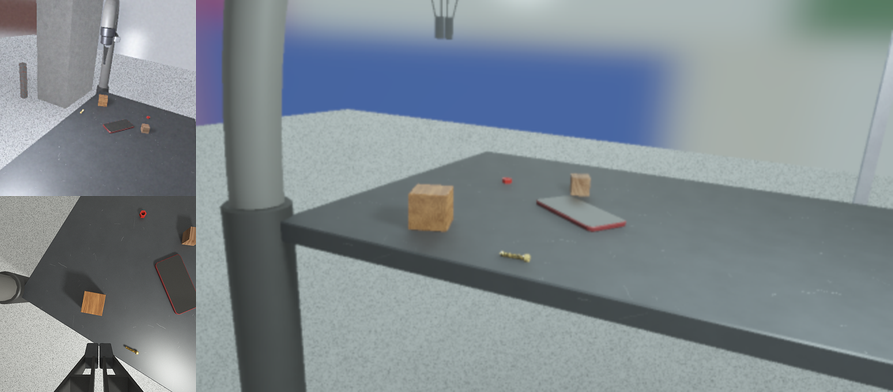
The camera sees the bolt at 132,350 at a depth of 0.37 m.
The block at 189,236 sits 0.35 m from the camera.
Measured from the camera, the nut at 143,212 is 0.38 m away.
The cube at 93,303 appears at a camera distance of 0.33 m.
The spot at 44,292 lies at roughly 0.38 m from the camera.
